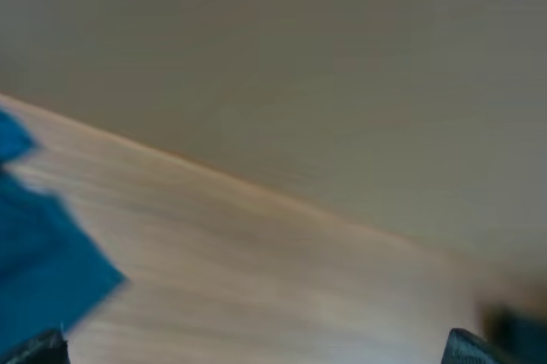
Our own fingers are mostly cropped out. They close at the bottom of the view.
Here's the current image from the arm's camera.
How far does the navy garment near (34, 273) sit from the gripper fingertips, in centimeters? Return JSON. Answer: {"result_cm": 38.8}
